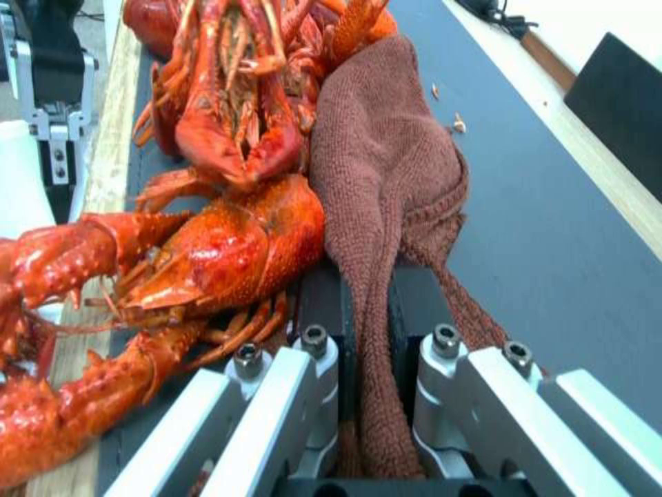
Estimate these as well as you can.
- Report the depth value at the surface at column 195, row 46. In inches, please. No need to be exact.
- 5 in
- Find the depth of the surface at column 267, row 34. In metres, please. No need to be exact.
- 0.12 m
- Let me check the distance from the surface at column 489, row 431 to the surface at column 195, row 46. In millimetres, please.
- 131 mm
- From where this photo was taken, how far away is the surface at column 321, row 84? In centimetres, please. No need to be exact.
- 15 cm
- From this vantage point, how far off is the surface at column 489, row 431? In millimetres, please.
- 69 mm
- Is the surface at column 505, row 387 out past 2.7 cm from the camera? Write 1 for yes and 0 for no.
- 1
